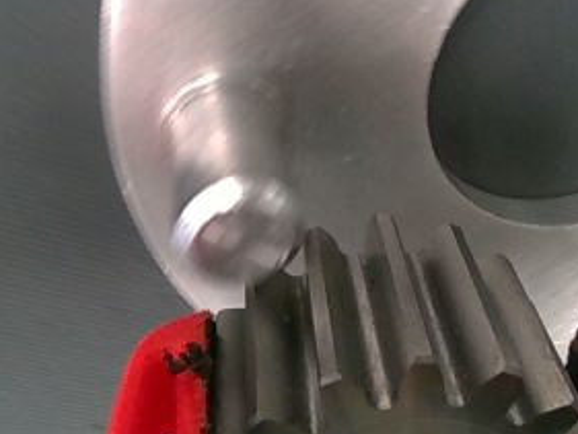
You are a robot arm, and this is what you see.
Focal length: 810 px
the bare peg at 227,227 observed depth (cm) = 10.2
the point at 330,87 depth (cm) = 11.1
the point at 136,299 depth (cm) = 13.7
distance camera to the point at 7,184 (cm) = 12.0
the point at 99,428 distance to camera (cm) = 15.5
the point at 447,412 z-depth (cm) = 7.9
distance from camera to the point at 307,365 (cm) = 8.2
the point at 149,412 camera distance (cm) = 8.3
